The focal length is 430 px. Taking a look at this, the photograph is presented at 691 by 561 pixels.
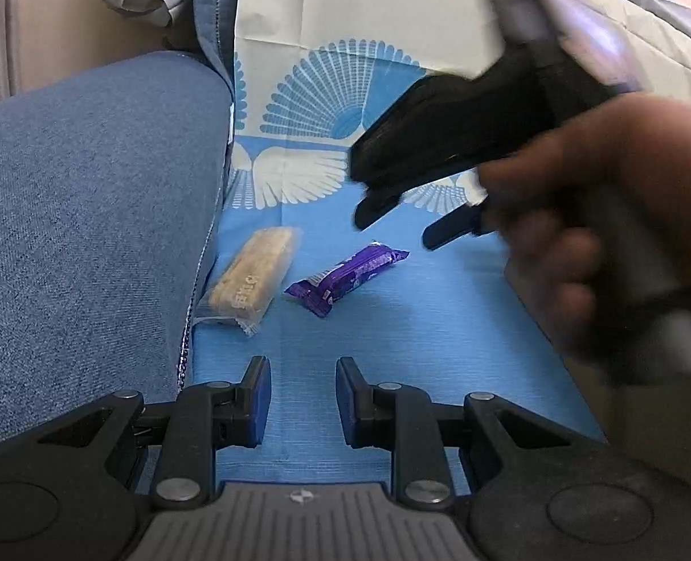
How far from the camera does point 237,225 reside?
0.44 meters

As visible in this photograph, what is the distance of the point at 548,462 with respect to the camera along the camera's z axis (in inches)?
2.62

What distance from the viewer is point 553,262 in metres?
0.14

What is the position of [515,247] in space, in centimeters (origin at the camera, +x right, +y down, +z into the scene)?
(6.7, -1.3, 15.7)

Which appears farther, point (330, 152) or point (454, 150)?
point (330, 152)

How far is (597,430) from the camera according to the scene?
0.870 feet

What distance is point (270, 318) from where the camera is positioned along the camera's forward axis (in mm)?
321

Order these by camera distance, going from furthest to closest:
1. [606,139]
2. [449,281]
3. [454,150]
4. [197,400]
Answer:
1. [449,281]
2. [454,150]
3. [606,139]
4. [197,400]

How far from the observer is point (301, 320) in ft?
1.06

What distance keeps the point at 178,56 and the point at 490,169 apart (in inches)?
19.88

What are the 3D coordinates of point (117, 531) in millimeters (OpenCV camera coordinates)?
(-31, 36, 46)

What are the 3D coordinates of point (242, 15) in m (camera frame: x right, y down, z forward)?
(-0.131, -0.356, 0.475)

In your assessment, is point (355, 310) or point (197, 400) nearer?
point (197, 400)

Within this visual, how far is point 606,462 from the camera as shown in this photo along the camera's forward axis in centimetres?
6.3

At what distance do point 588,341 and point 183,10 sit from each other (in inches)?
24.42

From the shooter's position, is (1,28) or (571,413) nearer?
(571,413)

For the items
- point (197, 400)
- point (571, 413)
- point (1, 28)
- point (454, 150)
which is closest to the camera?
point (197, 400)

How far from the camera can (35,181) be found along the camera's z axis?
0.393ft

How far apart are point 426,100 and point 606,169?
0.08 m

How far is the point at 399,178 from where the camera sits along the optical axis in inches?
7.57

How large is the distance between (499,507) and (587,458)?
2.3cm

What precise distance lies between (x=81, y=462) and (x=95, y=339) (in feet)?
0.20

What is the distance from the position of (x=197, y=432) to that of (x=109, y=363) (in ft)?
0.19
